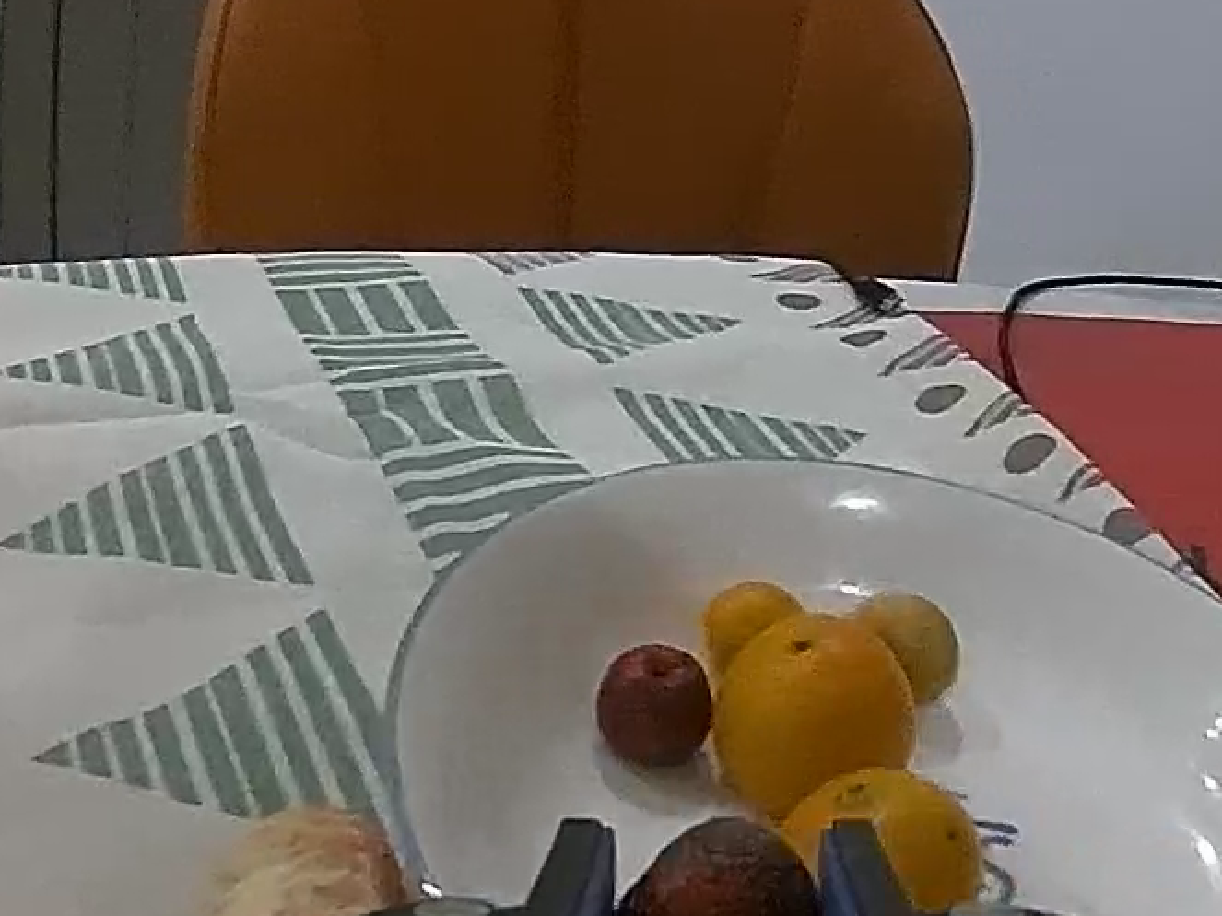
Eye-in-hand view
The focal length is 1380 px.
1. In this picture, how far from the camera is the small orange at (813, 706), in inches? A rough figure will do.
about 10 in
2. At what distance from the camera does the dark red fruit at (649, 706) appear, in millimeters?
about 278 mm
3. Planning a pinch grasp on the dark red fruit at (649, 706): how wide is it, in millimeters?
about 24 mm
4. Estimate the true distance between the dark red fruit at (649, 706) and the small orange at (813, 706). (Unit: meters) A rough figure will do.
about 0.03 m
